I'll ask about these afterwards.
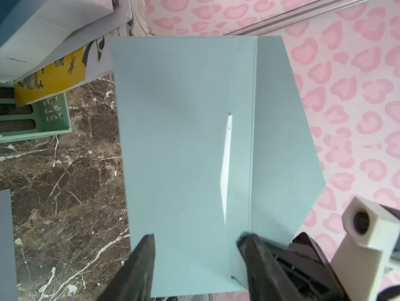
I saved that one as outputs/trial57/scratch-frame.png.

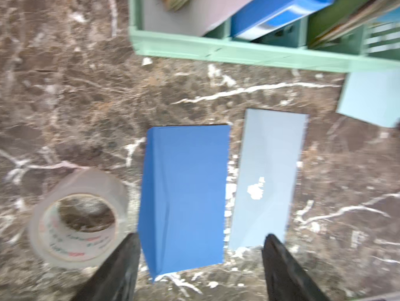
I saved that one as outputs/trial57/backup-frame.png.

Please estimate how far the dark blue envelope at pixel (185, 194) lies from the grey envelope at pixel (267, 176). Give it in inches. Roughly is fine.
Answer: About 5 inches apart.
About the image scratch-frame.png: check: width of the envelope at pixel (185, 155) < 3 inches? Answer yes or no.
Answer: No.
